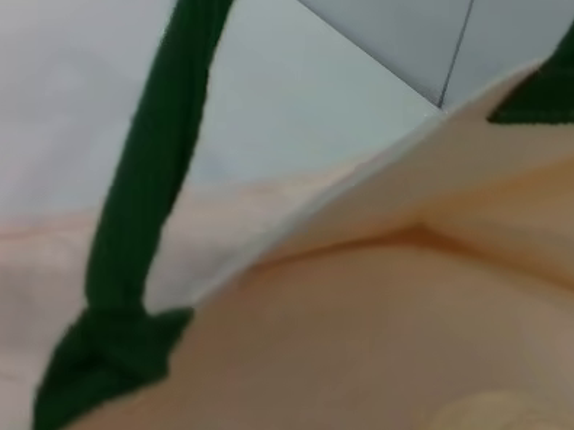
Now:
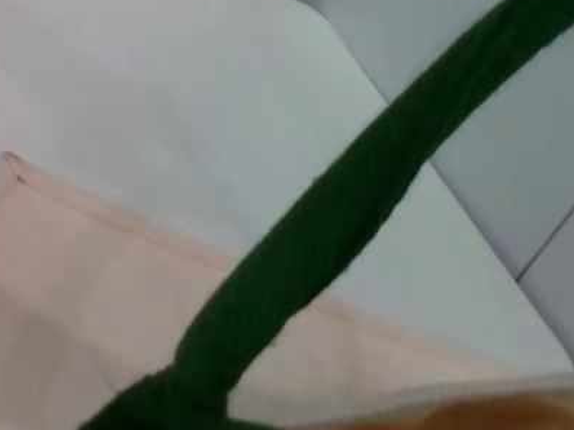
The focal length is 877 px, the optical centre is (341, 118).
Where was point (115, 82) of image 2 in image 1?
[17, 57]
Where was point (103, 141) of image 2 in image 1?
[24, 113]
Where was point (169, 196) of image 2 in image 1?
[99, 141]
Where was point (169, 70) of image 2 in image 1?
[65, 29]
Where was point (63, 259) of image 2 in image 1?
[19, 224]
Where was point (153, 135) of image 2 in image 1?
[68, 93]
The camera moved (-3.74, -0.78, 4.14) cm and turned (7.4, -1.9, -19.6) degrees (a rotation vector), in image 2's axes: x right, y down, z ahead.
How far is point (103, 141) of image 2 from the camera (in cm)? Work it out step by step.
Same point in image 1: (24, 113)
Lens distortion: small
Without the rotation = (24, 113) rotated by (-7.4, 1.9, 19.6) degrees = (57, 124)
Shift in x = 57 − 103 = -46 px
Pixels from centre = 57 − 341 = -284 px
Depth = (focal length × move right − pixels from centre × move ahead) / shift = (877 × (-3.74) − (-284) × 4.14) / (-46) = (-3279.98 − (-1175.76)) / (-46) = -2104.22 / (-46) = 45.7 cm
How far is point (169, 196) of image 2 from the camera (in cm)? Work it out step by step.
Same point in image 1: (99, 141)
Lens distortion: small
Without the rotation = (99, 141) rotated by (-7.4, 1.9, 19.6) degrees = (115, 175)
Shift in x = 115 − 169 = -54 px
Pixels from centre = 115 − 341 = -226 px
Depth = (focal length × move right − pixels from centre × move ahead) / shift = (877 × (-3.74) − (-226) × 4.14) / (-54) = (-3279.98 − (-935.64)) / (-54) = -2344.34 / (-54) = 43.4 cm
